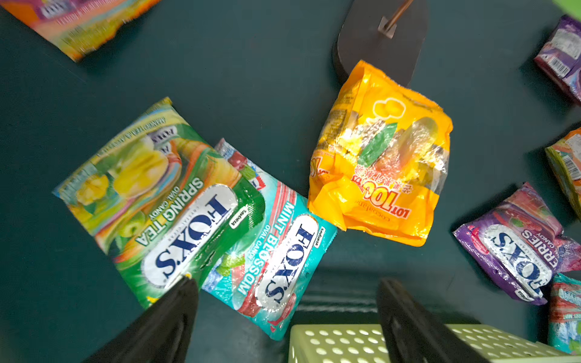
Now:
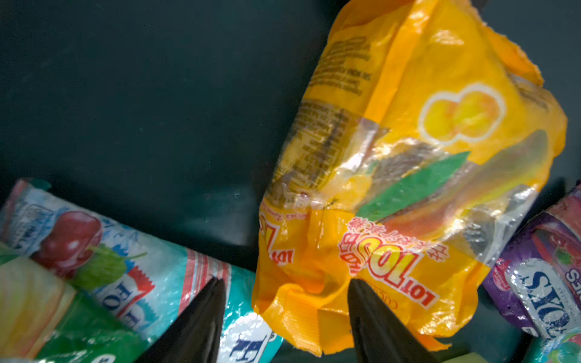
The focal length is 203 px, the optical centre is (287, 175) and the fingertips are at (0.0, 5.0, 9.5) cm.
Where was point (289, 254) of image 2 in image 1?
[327, 172]
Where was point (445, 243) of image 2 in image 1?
[410, 184]
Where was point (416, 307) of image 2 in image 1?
[401, 220]
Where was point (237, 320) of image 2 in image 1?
[300, 215]
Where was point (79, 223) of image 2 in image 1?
[240, 155]
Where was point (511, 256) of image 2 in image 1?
[480, 225]
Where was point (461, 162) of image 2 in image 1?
[395, 128]
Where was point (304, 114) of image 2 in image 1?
[330, 116]
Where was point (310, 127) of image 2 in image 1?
[334, 118]
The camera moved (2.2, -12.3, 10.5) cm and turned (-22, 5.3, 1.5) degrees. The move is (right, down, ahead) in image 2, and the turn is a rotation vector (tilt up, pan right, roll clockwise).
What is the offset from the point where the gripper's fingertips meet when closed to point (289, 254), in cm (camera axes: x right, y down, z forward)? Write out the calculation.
Match in image 1: (327, 172)
Lens distortion: small
Without the rotation = (327, 172) rotated by (22, -5.3, -1.5) degrees = (309, 89)
Parallax in y = 89 - 254 = -165 px
Pixels from centre = 89 - 175 = -86 px
Depth = (focal length · move down - pixels from centre · move ahead) / parallax = (203 · (-12.3) - (-86) · 10.5) / (-165) = (-2496.9 - (-903)) / (-165) = -1593.9 / (-165) = 9.7 cm
Right of the camera ≈ 0.1 cm
Down from the camera ≈ 3.5 cm
From the fingertips = (right, down, depth) - fingertips = (0.1, 3.5, 9.7) - (0.0, 5.0, 9.5) = (0.1, -1.5, 0.2) cm
Between the fingers? maybe
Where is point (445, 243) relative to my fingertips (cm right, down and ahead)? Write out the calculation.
Match in image 1: (410, 184)
Lens distortion: small
Without the rotation = (410, 184) rotated by (22, -5.3, -1.5) degrees = (391, 102)
Parallax in y = 102 - 243 = -141 px
Pixels from centre = 102 - 175 = -73 px
Depth = (focal length · move down - pixels from centre · move ahead) / parallax = (203 · (-12.3) - (-73) · 10.5) / (-141) = (-2496.9 - (-766.5)) / (-141) = -1730.4 / (-141) = 12.3 cm
Right of the camera ≈ 9.6 cm
Down from the camera ≈ 3.9 cm
From the fingertips = (right, down, depth) - fingertips = (9.6, 3.9, 12.3) - (0.0, 5.0, 9.5) = (9.6, -1.1, 2.8) cm
Between the fingers? no
